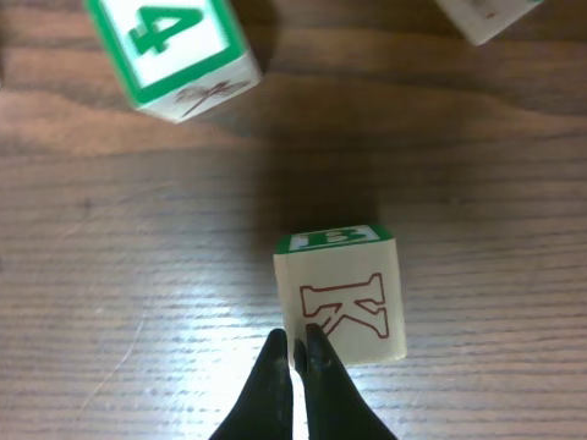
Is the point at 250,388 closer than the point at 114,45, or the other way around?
the point at 250,388

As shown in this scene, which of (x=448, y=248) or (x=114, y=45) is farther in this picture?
(x=448, y=248)

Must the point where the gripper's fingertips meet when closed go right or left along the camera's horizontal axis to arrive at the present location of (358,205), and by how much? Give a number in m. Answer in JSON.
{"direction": "right", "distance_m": 0.022}

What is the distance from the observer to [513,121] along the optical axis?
0.119 m

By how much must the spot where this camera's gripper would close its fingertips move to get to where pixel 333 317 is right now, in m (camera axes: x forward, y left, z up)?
(0.010, -0.012, 0.009)

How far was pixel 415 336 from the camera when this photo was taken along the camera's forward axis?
128mm

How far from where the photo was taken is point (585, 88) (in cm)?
11.7

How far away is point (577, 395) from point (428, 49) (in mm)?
119

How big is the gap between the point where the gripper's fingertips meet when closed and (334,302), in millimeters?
21

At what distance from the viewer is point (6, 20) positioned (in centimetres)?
12.2

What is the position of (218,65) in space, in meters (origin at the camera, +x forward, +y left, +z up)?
(0.092, 0.018, 0.036)

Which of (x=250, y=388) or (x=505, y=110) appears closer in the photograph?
(x=250, y=388)

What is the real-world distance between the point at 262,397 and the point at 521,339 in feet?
0.331

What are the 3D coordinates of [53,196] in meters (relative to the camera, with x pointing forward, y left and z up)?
(0.128, 0.079, 0.008)

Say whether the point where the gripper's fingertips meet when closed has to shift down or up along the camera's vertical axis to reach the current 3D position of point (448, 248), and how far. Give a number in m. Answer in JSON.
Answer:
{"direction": "up", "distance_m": 0.025}

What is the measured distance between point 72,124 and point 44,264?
0.157 ft

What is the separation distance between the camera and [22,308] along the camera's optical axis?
133 millimetres

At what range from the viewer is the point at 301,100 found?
121mm

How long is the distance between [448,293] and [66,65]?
14.0 cm

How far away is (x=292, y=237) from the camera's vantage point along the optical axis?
12.2 centimetres

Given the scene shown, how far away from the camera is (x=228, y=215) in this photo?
12.6 centimetres

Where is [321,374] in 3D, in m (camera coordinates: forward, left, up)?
(0.070, -0.005, -0.027)

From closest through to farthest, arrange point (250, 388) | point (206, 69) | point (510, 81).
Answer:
point (250, 388) → point (206, 69) → point (510, 81)

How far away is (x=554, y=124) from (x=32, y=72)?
162 mm

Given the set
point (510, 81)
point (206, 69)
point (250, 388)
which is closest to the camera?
point (250, 388)

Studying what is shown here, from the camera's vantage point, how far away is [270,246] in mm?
127

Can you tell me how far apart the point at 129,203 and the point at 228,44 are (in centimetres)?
6.3
